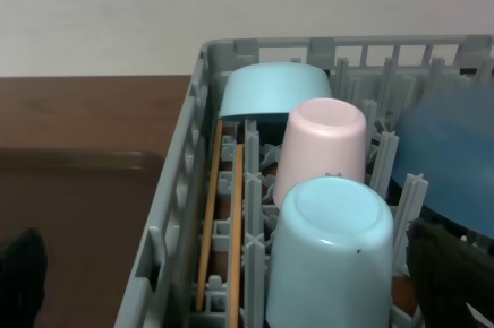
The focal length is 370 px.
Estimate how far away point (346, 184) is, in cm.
20.6
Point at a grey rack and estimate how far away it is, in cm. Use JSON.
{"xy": [382, 88], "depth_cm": 44.2}
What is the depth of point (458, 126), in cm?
27.4
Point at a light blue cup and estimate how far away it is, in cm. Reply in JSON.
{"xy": [331, 266], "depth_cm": 17.5}
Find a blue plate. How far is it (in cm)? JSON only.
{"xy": [492, 141], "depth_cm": 25.1}
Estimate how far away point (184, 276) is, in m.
0.240
